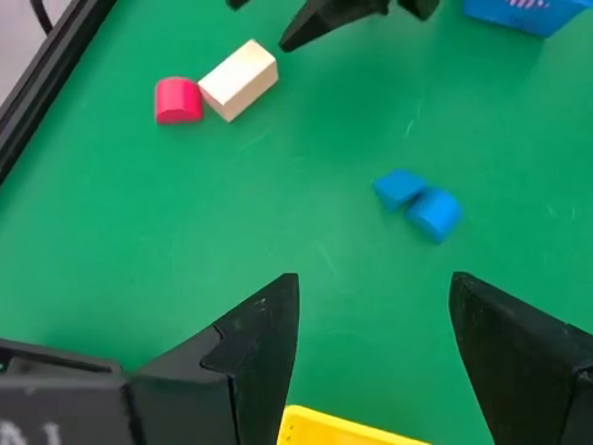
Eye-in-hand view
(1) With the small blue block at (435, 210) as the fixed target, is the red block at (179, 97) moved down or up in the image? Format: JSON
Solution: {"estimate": "down"}
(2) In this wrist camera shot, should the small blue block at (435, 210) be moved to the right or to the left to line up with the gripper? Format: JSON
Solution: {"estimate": "left"}
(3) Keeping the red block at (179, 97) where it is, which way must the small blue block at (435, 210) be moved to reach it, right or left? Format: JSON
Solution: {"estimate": "left"}
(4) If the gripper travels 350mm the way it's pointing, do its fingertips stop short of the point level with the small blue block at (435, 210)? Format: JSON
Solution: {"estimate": false}
